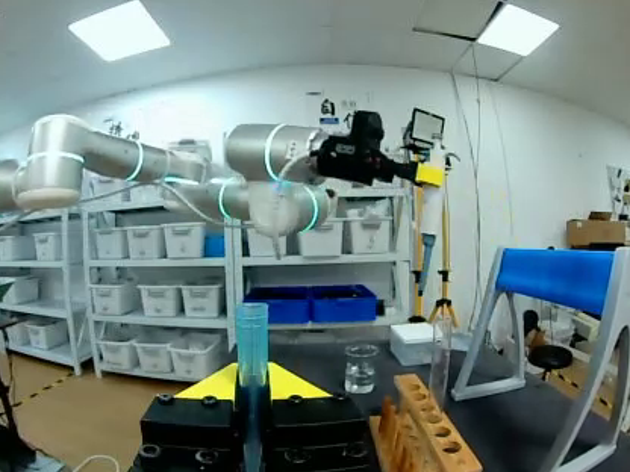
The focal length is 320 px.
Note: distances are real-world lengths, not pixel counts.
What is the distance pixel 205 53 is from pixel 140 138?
988 millimetres

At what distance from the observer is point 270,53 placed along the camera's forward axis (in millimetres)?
2370

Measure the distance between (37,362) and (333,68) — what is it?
385.4 cm

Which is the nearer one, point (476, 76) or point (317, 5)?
point (317, 5)

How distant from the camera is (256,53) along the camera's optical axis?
234.6 centimetres

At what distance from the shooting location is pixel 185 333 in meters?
2.243

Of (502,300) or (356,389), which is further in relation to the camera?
(502,300)

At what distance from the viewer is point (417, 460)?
260 mm

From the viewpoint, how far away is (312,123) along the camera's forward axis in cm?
256.7

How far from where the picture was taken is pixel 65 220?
6.270ft

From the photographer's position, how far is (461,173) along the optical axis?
2606 millimetres

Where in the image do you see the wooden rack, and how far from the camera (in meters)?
(432, 450), 0.252 meters

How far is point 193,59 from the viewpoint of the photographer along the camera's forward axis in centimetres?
228.2

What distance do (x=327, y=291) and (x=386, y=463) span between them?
2.103 m

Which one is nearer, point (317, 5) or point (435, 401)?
point (435, 401)

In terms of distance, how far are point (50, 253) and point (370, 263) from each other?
262.0 centimetres

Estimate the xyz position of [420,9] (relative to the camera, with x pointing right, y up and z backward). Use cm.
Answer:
(84.4, 161.2, -179.6)

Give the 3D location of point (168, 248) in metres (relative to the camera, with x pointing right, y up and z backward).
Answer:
(-0.956, -0.080, -1.946)
